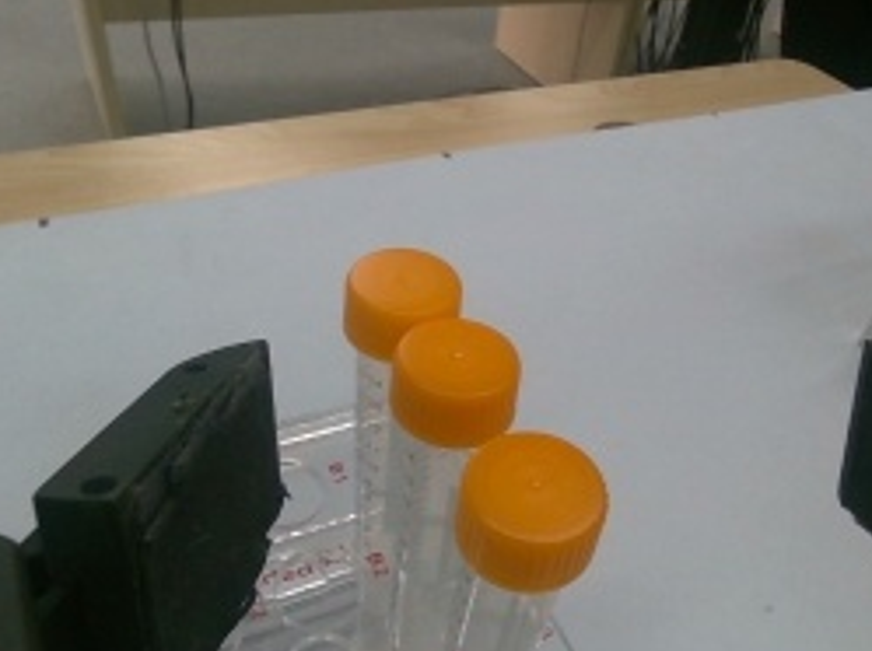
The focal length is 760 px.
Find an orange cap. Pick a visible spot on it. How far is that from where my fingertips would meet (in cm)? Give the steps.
Where the fingertips would meet: at (550, 388), depth ≈ 11.2 cm
Orange cap: at (530, 498), depth ≈ 10.3 cm
Ahead = object depth − fingertip depth = 10.3 − 11.2 = -0.9 cm
Right of the fingertips ≈ -0.3 cm
Down from the fingertips ≈ 1.5 cm
Distance = √(ahead² + right² + down²) = √((-0.9)² + (-0.3)² + 1.5²) = 1.8 cm
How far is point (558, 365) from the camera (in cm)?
30.4
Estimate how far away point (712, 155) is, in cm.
45.7
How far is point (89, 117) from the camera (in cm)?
175.4
